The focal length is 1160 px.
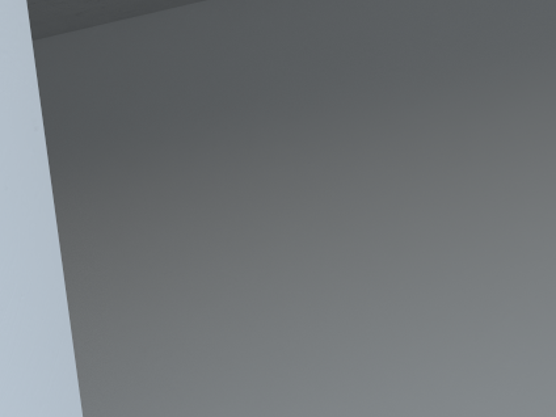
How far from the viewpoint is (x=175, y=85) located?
7.14 metres

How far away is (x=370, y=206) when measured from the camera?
6.82 meters

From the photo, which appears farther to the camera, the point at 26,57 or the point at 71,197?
the point at 71,197

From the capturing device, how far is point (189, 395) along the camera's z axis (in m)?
7.04

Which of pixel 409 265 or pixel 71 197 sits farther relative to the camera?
pixel 71 197

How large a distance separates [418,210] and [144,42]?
199cm

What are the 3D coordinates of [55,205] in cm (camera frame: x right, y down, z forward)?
(-141, -2, 731)

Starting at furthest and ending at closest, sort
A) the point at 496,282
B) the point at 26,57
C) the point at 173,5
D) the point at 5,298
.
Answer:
the point at 173,5
the point at 496,282
the point at 26,57
the point at 5,298

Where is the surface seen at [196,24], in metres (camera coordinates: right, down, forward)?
(-0.50, -1.13, 7.12)

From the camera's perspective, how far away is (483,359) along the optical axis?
664cm

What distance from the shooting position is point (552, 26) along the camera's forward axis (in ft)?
21.7

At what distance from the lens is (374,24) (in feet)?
22.5

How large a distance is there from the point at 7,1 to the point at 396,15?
567 centimetres

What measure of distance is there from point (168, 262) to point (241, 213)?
1.83 ft

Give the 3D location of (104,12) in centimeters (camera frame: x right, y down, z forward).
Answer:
(-105, -119, 701)

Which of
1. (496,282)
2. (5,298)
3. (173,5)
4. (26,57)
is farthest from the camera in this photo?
(173,5)

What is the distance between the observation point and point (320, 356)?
22.5ft

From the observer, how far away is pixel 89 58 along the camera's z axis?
7288mm

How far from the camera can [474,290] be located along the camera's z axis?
6.66 meters

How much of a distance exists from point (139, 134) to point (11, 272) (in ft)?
19.8

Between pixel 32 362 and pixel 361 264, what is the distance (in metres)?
5.65

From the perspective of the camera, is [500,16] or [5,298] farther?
[500,16]

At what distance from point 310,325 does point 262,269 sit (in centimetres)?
44
